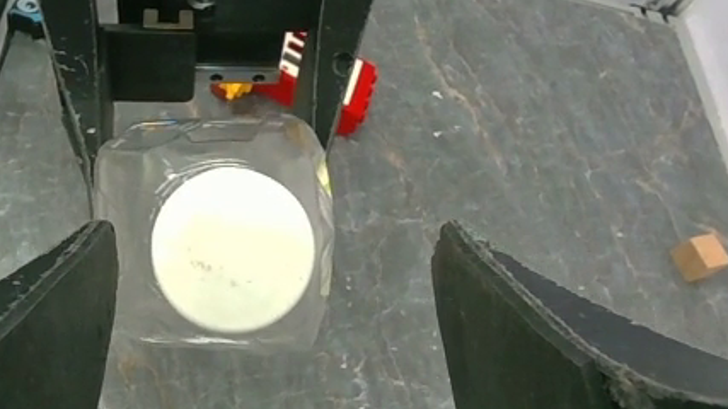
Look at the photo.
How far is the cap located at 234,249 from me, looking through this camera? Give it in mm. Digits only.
176
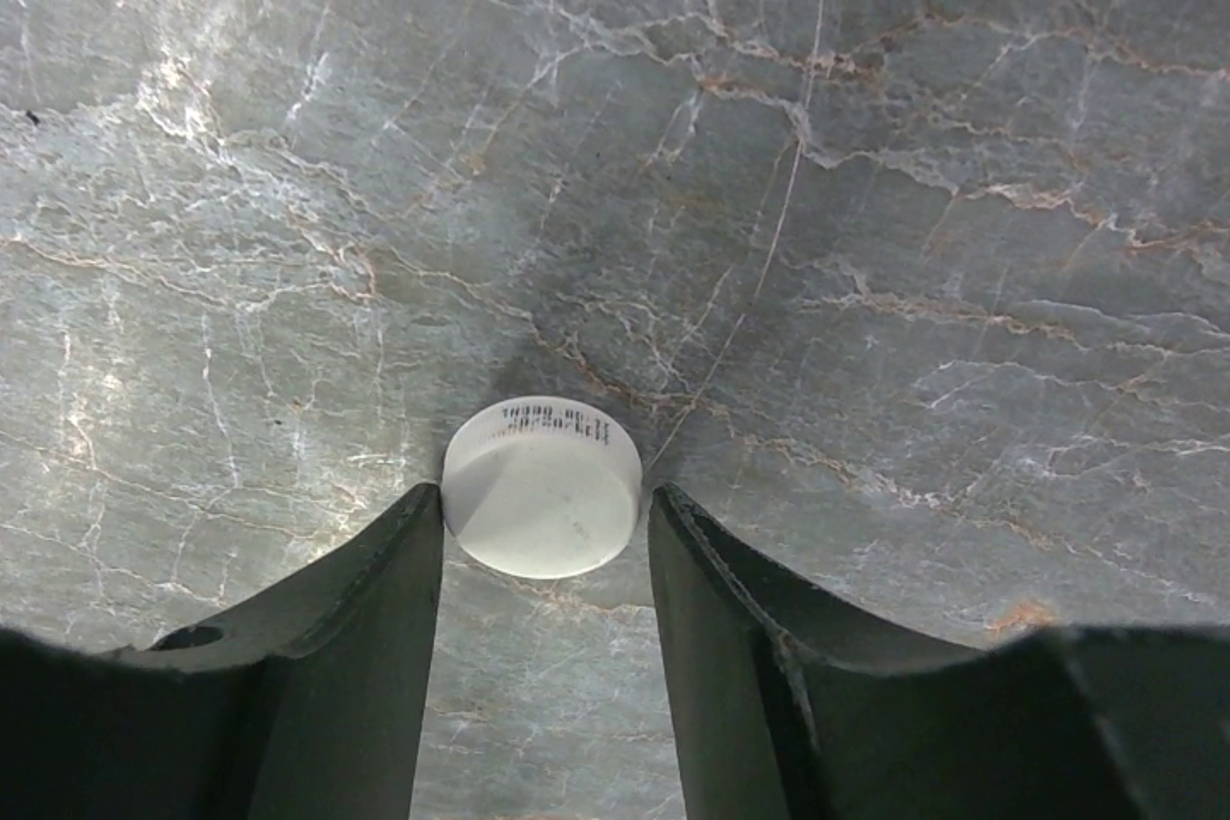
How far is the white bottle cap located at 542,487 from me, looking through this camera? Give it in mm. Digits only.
138
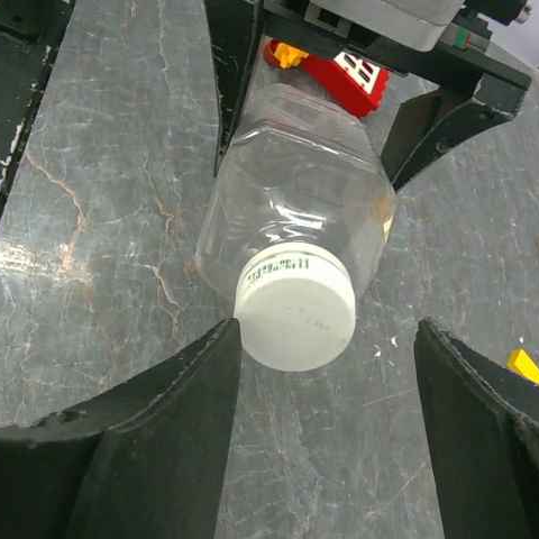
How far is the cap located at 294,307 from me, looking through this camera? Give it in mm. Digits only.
153
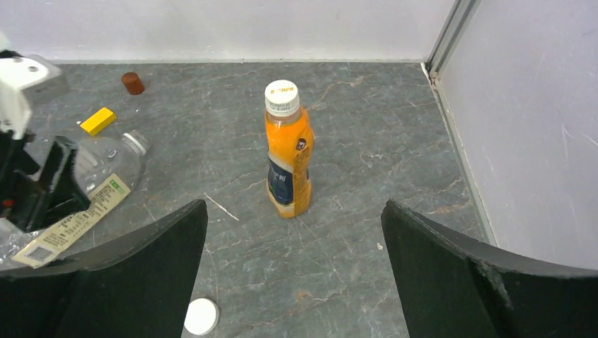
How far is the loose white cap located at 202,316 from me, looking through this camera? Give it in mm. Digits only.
358
